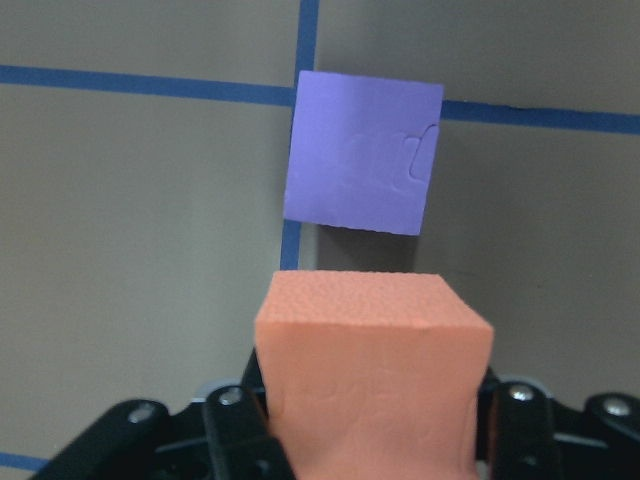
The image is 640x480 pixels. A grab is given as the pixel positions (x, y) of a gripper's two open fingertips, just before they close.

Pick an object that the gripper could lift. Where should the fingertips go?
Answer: [[275, 144], [448, 166]]

